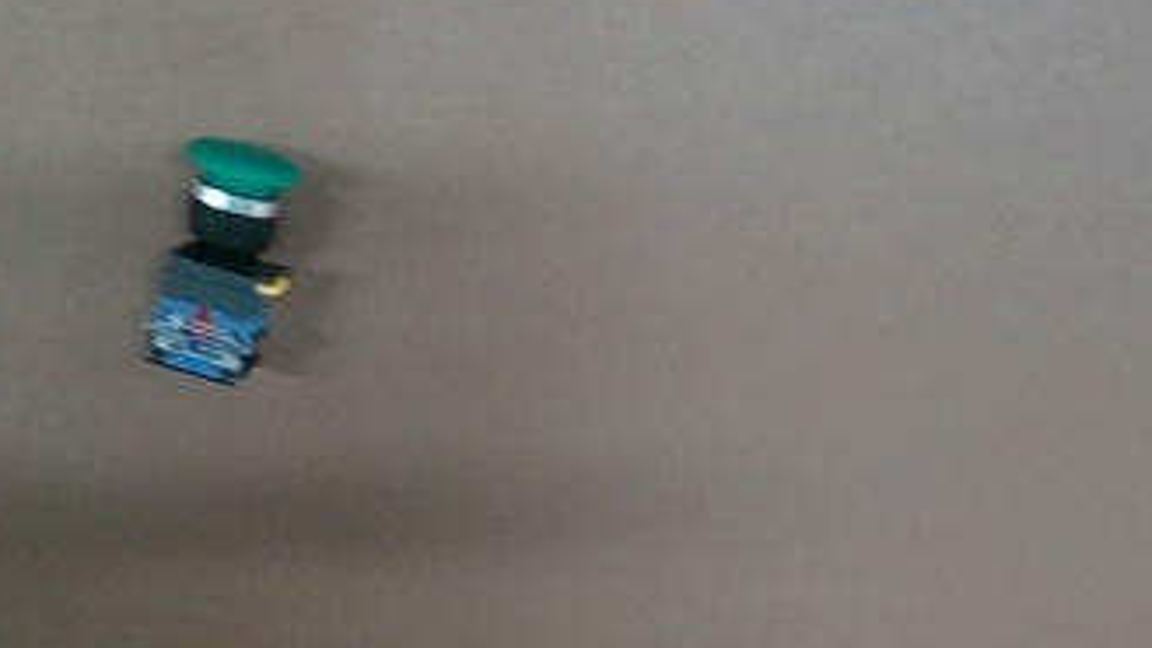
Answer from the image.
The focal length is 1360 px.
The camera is 19.3 in above the work surface.
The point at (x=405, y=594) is 0.0 in above the work surface.
